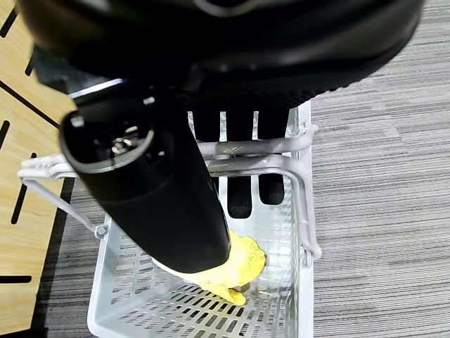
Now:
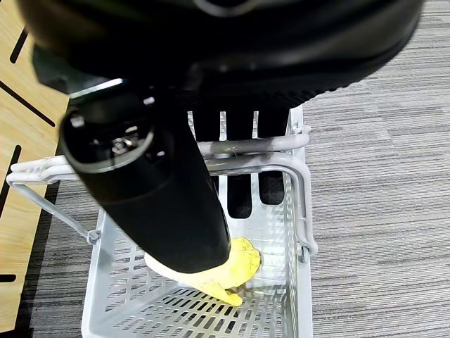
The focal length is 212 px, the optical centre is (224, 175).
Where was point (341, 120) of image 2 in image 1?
[348, 118]
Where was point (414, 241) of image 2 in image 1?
[426, 240]
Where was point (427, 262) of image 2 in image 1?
[439, 262]
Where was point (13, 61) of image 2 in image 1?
[27, 72]
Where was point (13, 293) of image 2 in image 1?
[29, 293]
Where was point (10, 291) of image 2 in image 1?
[26, 292]
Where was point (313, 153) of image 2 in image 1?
[319, 153]
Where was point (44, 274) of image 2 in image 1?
[58, 275]
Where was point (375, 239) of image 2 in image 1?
[386, 239]
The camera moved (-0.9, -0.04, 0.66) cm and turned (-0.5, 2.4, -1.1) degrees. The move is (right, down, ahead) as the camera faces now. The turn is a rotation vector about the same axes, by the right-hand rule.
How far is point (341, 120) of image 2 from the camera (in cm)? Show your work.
Match in image 1: (348, 118)
Lens distortion: small
With the camera's turn undone = (348, 118) rotated by (0.5, -2.4, 1.1) degrees = (338, 120)
Parallax in x = 338 - 341 = -3 px, too small to triangulate
Depth by eye ≈ 72.9 cm
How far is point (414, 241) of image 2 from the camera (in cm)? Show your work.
Match in image 1: (426, 240)
Lens distortion: small
With the camera's turn undone = (426, 240) rotated by (0.5, -2.4, 1.1) degrees = (408, 239)
Parallax in x = 408 - 414 = -6 px, too small to triangulate
Depth by eye ≈ 56.1 cm
